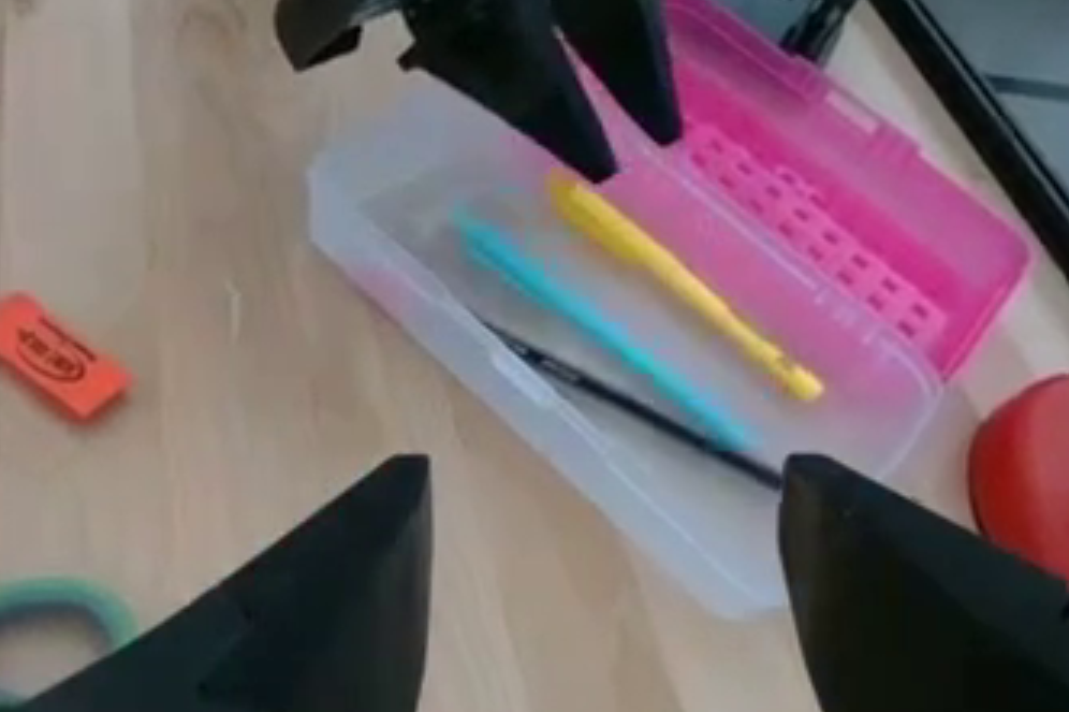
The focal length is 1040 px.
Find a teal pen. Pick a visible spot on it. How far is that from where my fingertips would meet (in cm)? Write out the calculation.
Where the fingertips would meet: at (605, 491), depth: about 10.9 cm
Teal pen: at (494, 249), depth: about 39.4 cm
Ahead = object depth - fingertip depth = 39.4 - 10.9 = 28.5 cm
Right of the fingertips: about -1.4 cm
Down from the fingertips: about -4.3 cm
Distance = sqrt(ahead^2 + right^2 + down^2) = sqrt(28.5^2 + (-1.4)^2 + (-4.3)^2) = 28.9 cm
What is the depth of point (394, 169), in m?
0.383
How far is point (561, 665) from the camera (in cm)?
30.5
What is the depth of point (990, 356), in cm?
46.1
